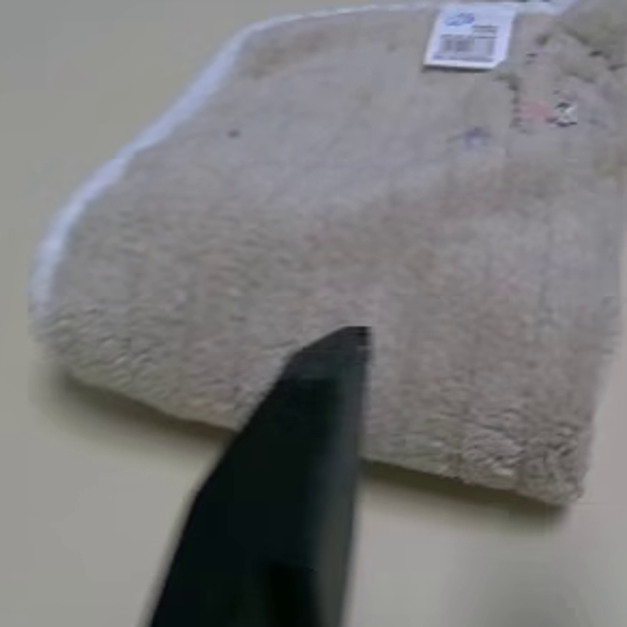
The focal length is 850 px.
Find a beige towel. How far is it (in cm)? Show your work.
Position in the image: (327, 185)
Edge pixels: (144, 134), (622, 239)
Size in the image = sqrt((622 - 144)**2 + (239 - 134)**2) = 489 px
Physical size ~ 14.2 cm
Distance from the camera = focal length * physical size / size in the image = 850 * 14.2 / 489 = 24.7 cm
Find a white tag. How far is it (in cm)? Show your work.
Position in the image: (471, 35)
Edge pixels: (430, 37), (509, 37)
Size in the image = 509 - 430 = 79 px
Physical size ~ 2.6 cm
Distance from the camera = focal length * physical size / size in the image = 850 * 2.6 / 79 = 28.0 cm
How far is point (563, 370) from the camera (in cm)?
20.1
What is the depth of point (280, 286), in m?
0.21
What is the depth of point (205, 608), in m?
0.07
